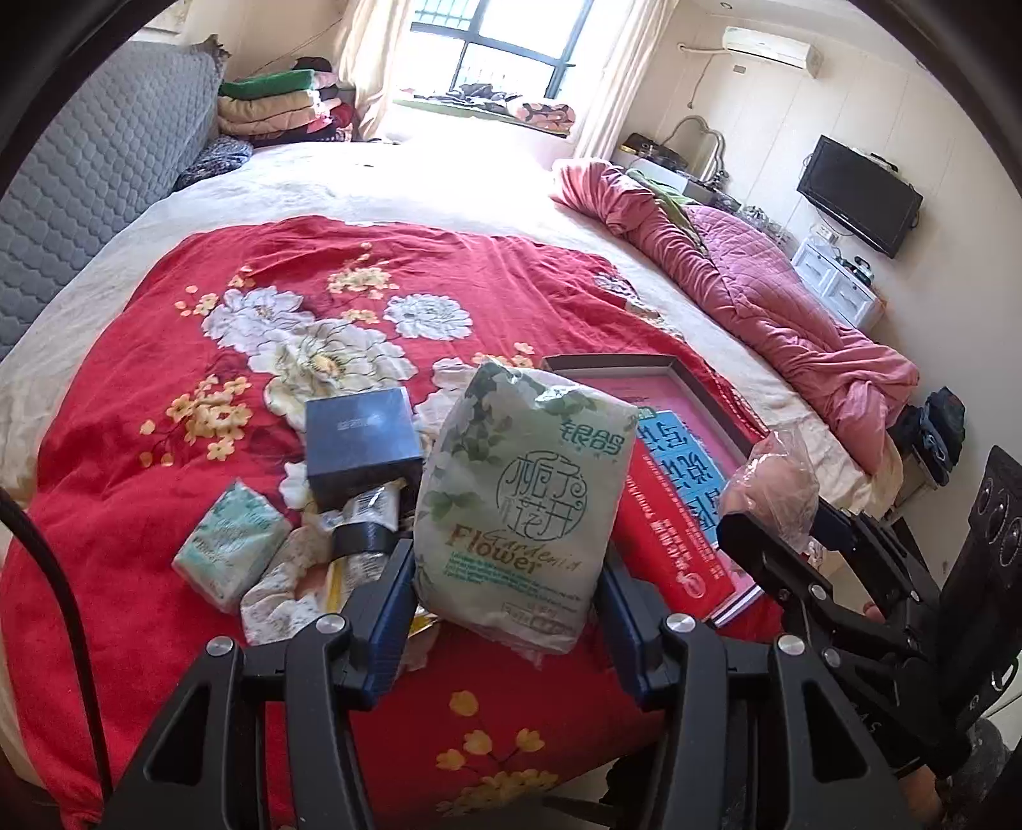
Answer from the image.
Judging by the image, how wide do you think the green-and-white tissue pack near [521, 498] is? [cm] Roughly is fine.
roughly 6 centimeters
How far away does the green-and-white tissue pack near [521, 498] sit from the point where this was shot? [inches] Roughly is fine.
I'd estimate 4 inches.
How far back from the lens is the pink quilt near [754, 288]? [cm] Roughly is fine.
The depth is 74 centimeters.
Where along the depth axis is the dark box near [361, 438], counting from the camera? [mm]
235 millimeters, roughly.
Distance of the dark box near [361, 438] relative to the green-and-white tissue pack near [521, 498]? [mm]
About 163 millimeters.
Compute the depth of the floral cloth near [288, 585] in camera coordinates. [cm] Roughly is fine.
The depth is 19 centimeters.
